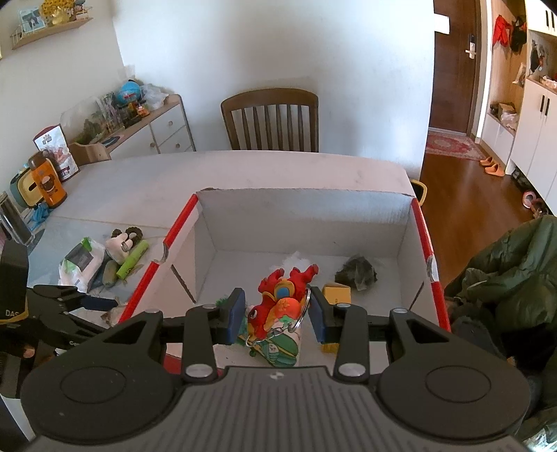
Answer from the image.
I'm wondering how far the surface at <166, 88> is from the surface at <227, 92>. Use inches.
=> 14.8
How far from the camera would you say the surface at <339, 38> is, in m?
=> 0.883
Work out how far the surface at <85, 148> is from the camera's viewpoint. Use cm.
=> 80.9
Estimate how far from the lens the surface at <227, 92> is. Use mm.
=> 1182
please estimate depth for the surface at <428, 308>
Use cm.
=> 19.8
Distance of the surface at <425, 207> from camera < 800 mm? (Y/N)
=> N
